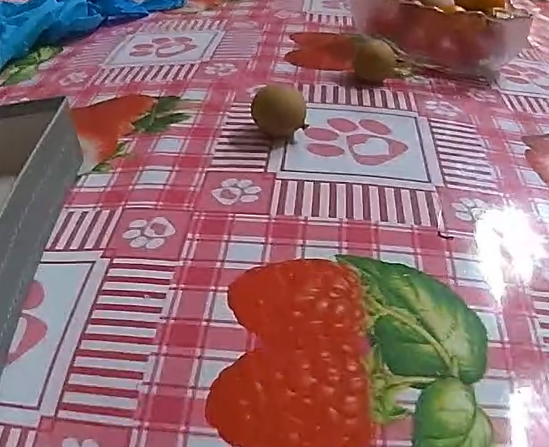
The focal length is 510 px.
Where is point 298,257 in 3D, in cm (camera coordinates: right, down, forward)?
(0.8, 1.2, 18.2)

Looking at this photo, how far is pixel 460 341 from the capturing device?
0.153 meters

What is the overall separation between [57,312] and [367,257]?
0.110m

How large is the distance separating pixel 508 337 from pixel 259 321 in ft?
0.270

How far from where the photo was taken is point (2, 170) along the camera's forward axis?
227 millimetres

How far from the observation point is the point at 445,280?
0.174 m

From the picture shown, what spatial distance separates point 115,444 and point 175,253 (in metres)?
0.075

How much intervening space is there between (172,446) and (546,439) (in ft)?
0.357

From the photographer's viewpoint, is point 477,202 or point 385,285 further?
point 477,202

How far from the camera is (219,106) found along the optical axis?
0.272 meters

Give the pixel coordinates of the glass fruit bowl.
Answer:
(440, 22)

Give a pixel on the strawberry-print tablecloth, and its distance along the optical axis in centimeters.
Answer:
(457,214), 20.2 centimeters

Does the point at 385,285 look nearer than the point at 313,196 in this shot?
Yes

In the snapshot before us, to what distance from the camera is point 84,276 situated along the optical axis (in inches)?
6.99

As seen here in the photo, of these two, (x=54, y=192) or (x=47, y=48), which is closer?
(x=54, y=192)

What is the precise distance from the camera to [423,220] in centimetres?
19.8

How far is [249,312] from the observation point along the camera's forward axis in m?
0.163

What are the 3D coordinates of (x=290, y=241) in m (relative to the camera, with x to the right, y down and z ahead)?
(0.006, 0.007, 0.189)

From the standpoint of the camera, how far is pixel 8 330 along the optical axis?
153mm
